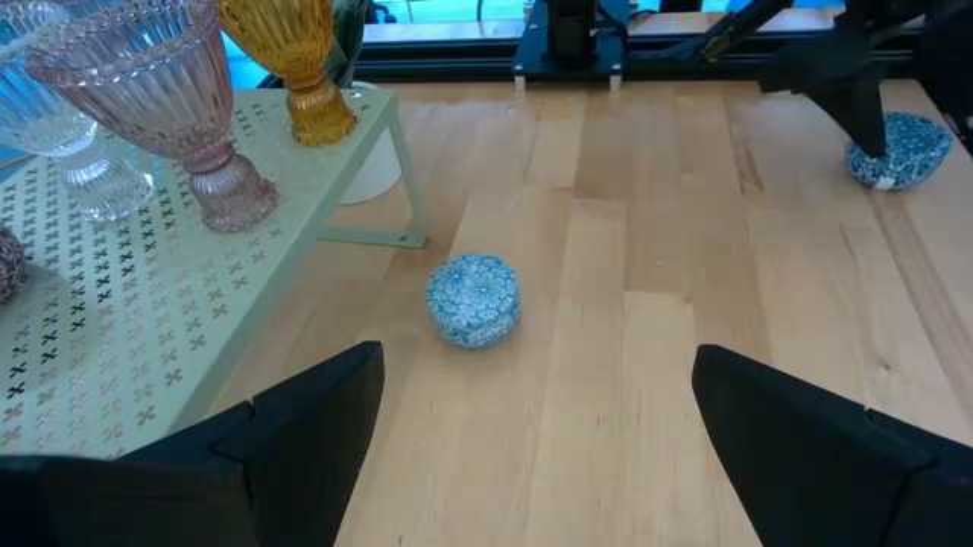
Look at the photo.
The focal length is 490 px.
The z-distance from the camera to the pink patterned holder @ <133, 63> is 17 cm.
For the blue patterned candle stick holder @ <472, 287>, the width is 6 cm.
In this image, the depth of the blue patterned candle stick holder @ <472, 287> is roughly 32 cm.
